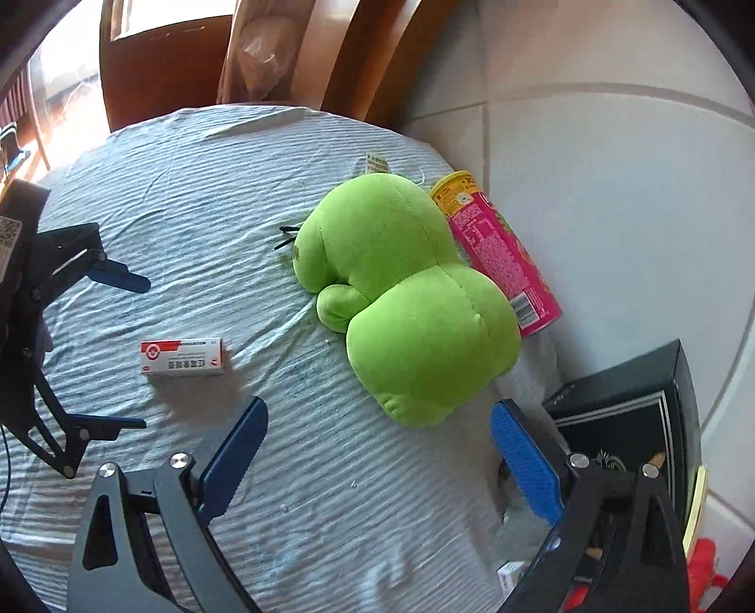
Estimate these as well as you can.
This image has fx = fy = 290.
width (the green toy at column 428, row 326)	4 in
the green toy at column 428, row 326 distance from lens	7 in
